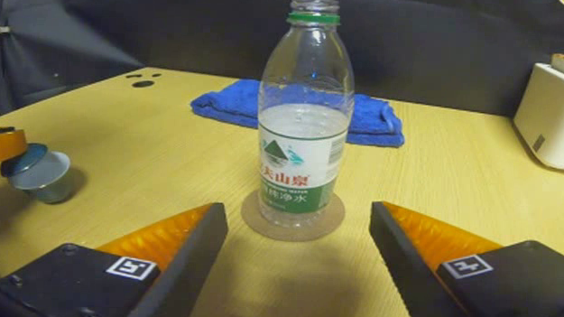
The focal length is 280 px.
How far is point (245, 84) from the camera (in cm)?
52.3
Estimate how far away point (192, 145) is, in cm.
33.7
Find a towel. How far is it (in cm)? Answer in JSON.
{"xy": [226, 105], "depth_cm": 42.9}
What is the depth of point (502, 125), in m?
0.430
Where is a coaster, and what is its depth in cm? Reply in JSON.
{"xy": [291, 234], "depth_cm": 21.0}
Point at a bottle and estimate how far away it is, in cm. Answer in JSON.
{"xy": [307, 82], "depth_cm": 16.6}
